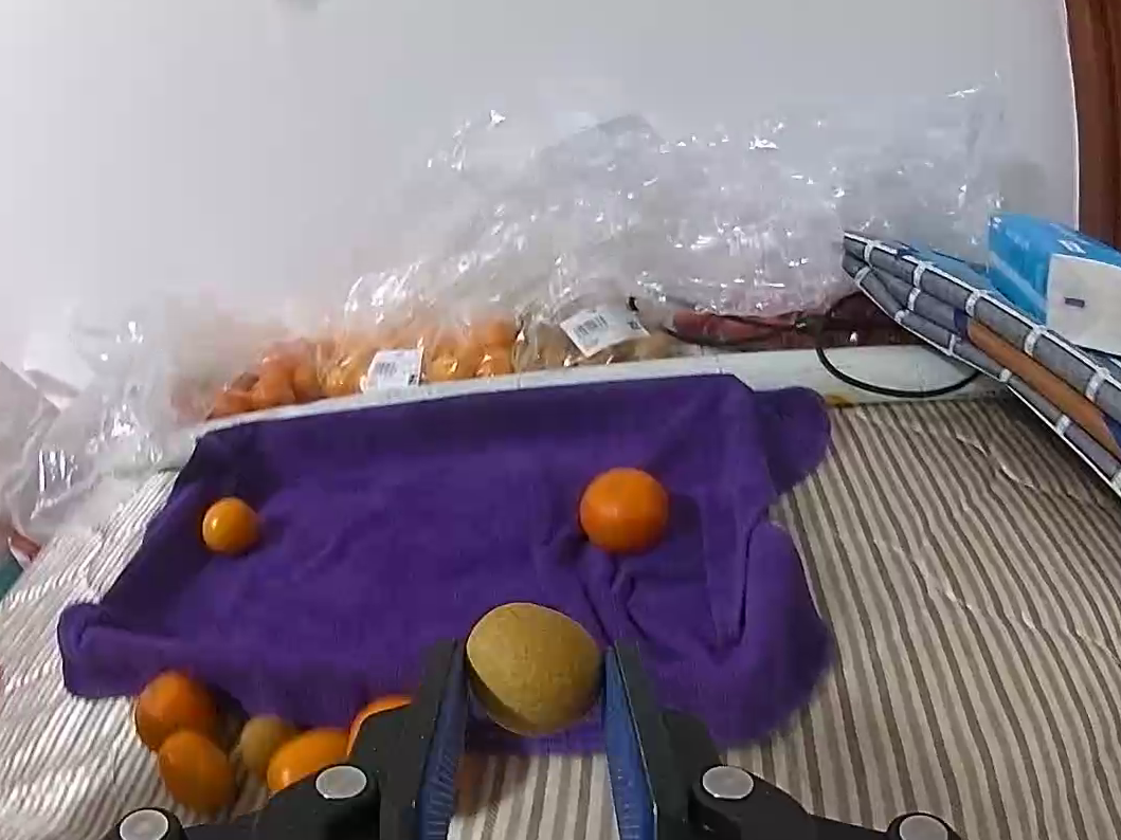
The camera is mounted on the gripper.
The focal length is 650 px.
Question: Would a coin placed midway between the small greenish fruit at pixel (263,740) and the brownish-green fruit at pixel (532,669) be on the right of the brownish-green fruit at pixel (532,669) in the photo?
Answer: no

Question: For the small greenish fruit at pixel (263,740) to have a smaller x coordinate than the brownish-green fruit at pixel (532,669), which way must the x-axis increase across the image: right or left?
Answer: right

Question: If the small greenish fruit at pixel (263,740) were perfectly sharp in this shot, would any blur on the brownish-green fruit at pixel (532,669) come from it being in front of the focus or behind the focus?
Answer: in front of the focus

